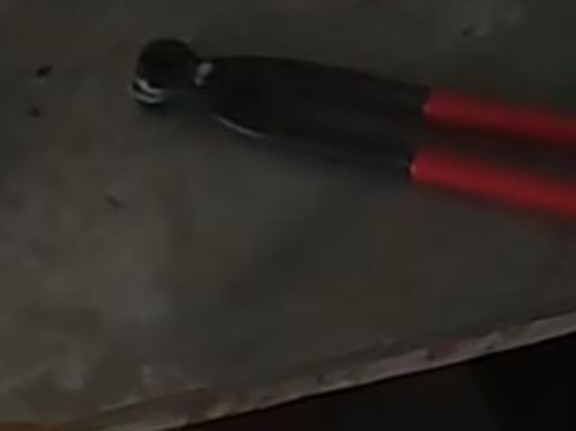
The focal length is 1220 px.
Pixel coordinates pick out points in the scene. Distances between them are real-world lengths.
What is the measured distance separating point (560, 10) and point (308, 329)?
0.163 m

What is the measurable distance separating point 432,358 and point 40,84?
17.2cm

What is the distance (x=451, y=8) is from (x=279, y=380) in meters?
0.160

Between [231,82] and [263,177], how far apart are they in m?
0.041

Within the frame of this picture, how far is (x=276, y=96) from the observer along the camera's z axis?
42.9 centimetres

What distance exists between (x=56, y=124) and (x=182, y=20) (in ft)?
0.211

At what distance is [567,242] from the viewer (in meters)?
0.392

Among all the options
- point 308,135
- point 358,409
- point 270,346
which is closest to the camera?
point 270,346

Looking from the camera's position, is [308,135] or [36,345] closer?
[36,345]

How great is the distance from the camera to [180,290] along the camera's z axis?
1.283ft

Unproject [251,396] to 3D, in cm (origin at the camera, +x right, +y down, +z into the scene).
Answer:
(-1.2, 5.7, 38.3)

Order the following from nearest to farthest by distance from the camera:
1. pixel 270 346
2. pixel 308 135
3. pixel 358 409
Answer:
1. pixel 270 346
2. pixel 308 135
3. pixel 358 409

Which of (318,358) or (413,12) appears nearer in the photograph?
(318,358)

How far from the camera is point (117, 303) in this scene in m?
0.389

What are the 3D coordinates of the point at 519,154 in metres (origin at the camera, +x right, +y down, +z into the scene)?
(0.077, -0.020, 0.407)

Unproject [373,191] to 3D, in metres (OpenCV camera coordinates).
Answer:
(0.028, -0.008, 0.402)

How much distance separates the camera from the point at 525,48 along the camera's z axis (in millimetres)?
441

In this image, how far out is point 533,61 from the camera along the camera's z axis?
17.28 inches

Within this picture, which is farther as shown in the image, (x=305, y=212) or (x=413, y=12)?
(x=413, y=12)

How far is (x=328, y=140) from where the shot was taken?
41.8cm

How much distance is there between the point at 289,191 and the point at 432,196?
48 millimetres

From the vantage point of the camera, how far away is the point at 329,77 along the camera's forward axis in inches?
16.96

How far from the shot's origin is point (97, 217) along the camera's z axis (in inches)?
16.07
